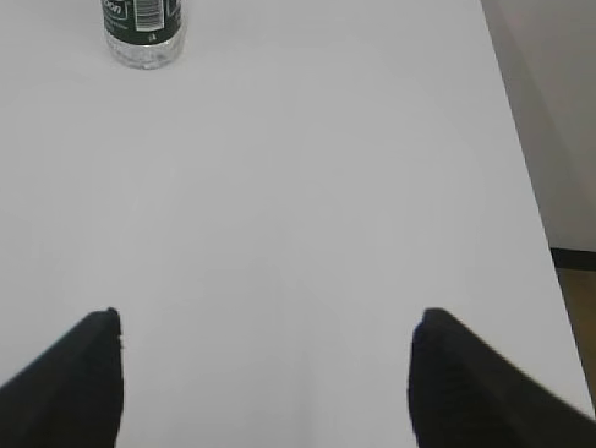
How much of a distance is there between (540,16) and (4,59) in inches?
25.49

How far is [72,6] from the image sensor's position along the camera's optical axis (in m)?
0.500

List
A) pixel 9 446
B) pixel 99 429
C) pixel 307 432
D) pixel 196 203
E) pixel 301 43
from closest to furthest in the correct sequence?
pixel 9 446 < pixel 99 429 < pixel 307 432 < pixel 196 203 < pixel 301 43

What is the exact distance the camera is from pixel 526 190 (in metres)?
0.457

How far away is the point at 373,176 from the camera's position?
0.443 meters

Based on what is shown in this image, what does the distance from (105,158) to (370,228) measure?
0.629ft

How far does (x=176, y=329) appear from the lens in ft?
1.166

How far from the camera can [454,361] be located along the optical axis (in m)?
0.098

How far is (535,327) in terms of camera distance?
0.392 metres

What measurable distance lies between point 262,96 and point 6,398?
41.1 centimetres

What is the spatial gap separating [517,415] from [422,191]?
368 mm

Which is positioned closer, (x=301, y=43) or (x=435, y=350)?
(x=435, y=350)

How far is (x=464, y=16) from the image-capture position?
567 mm

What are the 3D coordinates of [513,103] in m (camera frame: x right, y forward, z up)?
(0.321, 0.914, 0.181)

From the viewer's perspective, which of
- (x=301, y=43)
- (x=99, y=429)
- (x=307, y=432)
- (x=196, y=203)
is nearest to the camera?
(x=99, y=429)

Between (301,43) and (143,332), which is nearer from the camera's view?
(143,332)

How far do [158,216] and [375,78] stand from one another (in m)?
0.222

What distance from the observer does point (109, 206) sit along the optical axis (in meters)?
0.396

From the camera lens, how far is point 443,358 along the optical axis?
0.101 metres

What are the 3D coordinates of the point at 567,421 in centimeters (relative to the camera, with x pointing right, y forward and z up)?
(3.5, 8.1, -2.5)

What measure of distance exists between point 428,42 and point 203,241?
0.950 feet

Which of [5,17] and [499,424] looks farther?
[5,17]

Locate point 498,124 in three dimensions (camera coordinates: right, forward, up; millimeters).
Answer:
(162, 493, 81)
